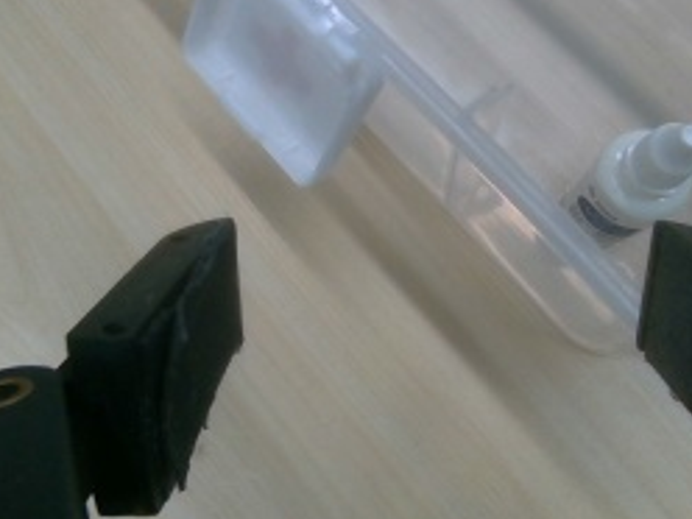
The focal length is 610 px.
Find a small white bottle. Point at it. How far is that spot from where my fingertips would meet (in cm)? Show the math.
Where the fingertips would meet: at (431, 250), depth ≈ 11.2 cm
Small white bottle: at (640, 177), depth ≈ 17.7 cm
Forward = object depth - fingertip depth = 17.7 - 11.2 = 6.5 cm
Right of the fingertips ≈ 6.6 cm
Down from the fingertips ≈ -1.7 cm
Distance = √(forward² + right² + down²) = √(6.5² + 6.6² + (-1.7)²) = 9.4 cm
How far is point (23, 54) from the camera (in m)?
0.269
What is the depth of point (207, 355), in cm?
8.6
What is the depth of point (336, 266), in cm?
24.2
